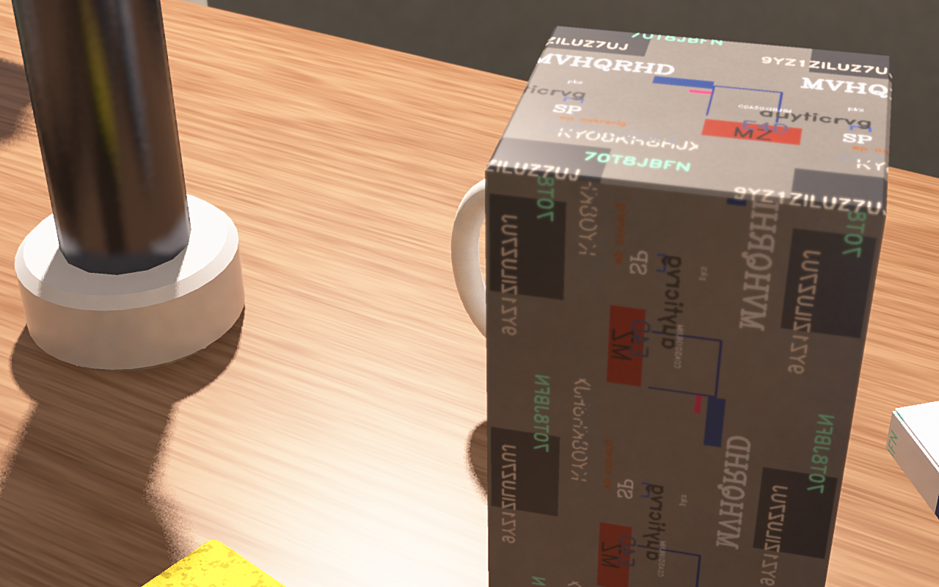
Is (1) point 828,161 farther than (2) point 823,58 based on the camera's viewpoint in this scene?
No

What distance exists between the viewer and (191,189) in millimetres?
688

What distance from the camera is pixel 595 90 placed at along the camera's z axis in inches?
11.72

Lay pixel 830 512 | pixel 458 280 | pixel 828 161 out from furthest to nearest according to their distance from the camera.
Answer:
pixel 458 280 > pixel 830 512 > pixel 828 161

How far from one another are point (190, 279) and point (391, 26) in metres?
0.474

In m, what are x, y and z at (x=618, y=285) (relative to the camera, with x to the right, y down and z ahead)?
(0.028, -0.002, 0.280)

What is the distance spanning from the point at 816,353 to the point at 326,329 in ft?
1.116

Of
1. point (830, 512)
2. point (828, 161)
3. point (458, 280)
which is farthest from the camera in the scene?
point (458, 280)

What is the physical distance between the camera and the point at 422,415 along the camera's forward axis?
1.803ft

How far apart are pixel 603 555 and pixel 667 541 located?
0.015m

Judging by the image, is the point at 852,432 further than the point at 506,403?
Yes

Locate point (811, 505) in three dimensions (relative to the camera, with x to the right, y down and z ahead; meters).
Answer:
(0.068, 0.042, 0.297)

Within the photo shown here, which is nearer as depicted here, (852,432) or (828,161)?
(828,161)

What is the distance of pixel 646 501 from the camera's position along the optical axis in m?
0.307

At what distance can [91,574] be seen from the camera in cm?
48.4

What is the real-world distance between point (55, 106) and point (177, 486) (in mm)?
140

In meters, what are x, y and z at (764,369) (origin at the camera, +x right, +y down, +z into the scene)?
(0.055, 0.014, 0.282)

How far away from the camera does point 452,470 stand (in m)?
0.524

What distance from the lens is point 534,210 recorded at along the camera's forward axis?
275mm

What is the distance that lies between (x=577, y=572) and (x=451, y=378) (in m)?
0.248

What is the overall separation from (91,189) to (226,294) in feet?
0.221

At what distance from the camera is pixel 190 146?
2.372 ft

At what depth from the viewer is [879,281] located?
619 mm
